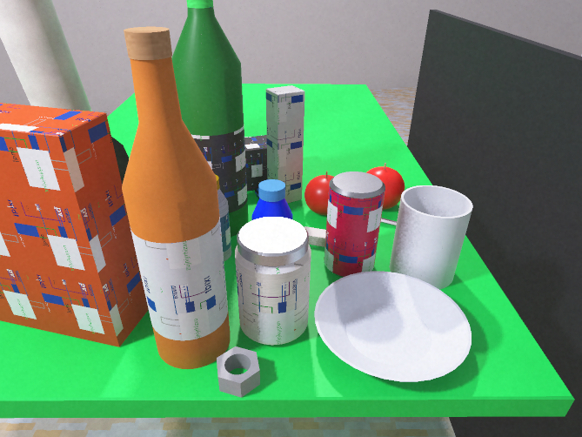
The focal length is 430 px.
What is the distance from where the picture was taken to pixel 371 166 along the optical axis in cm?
84.4

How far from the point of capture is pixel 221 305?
40.5 centimetres

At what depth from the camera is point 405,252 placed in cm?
51.4

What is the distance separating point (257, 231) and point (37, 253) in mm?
206

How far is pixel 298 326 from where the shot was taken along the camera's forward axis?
43.9cm

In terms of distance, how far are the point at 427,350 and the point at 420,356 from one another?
12 mm

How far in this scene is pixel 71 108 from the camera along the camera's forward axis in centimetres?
56.5

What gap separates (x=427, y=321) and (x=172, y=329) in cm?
27.3

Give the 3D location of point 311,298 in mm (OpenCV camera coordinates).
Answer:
(24, 96, 509)

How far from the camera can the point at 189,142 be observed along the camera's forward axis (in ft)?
1.083

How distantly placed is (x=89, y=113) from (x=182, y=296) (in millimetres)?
177

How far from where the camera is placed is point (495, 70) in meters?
0.905

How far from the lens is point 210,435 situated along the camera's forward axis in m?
1.073

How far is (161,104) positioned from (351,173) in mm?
275

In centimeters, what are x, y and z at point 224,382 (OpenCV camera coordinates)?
(-6.0, 15.0, 38.6)

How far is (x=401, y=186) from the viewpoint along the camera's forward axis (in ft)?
2.181

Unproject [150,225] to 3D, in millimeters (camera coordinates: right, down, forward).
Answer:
(-110, 5, 332)

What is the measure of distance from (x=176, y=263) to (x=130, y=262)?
4.48 inches
